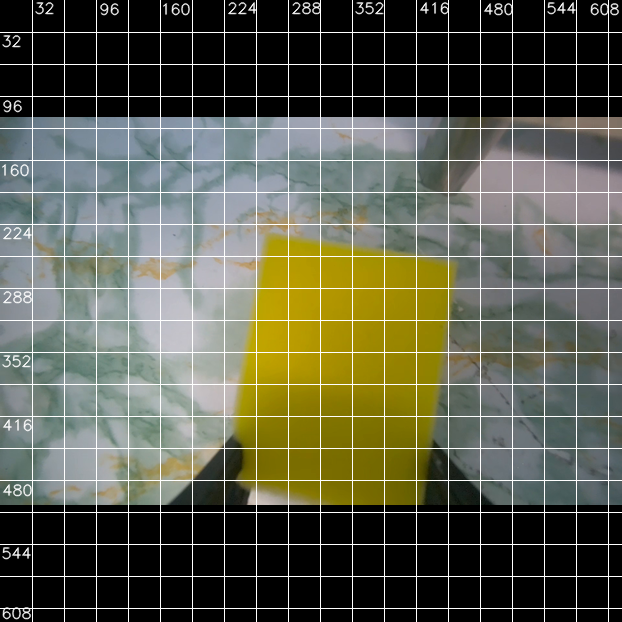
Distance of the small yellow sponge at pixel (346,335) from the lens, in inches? 3 in
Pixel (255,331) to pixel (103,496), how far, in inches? 5 in
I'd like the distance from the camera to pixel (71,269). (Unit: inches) 5 in
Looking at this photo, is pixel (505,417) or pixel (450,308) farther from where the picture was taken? pixel (505,417)
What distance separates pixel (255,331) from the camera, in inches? 3 in
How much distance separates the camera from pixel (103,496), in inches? 5 in
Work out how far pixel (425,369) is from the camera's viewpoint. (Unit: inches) 3 in
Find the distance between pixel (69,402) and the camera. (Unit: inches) 5 in
